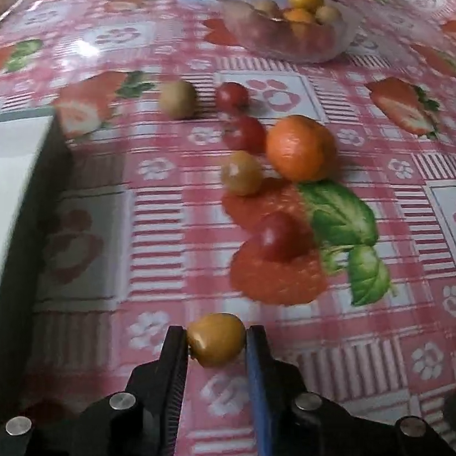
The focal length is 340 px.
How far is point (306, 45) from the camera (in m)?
0.241
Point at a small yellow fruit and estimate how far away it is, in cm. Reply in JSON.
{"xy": [216, 339], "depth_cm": 11.1}
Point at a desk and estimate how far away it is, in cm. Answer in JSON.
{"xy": [408, 213], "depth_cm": 18.2}
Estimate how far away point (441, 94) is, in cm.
26.3
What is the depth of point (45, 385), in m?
0.128
